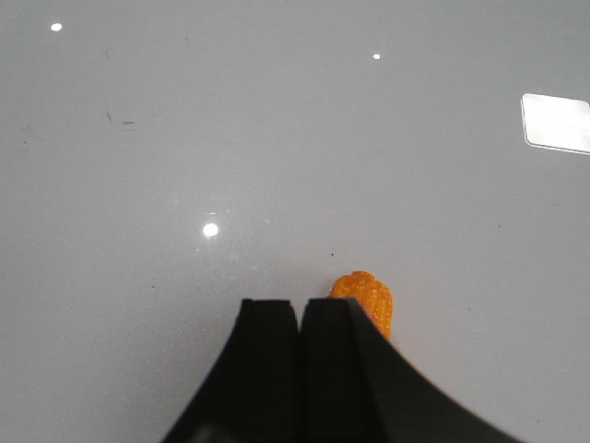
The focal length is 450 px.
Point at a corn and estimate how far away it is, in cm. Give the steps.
Location: (359, 285)
Edge pixels: (339, 278), (392, 315)
Span in pixels = √((392 − 339)² + (315 − 278)²) = 65 px
True span ≈ 4.2 cm
Depth = focal length × true span ÷ span in pixels = 450 × 4.2 ÷ 65 = 29.1 cm
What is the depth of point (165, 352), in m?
0.322
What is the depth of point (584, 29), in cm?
54.2
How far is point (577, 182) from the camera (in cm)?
41.4
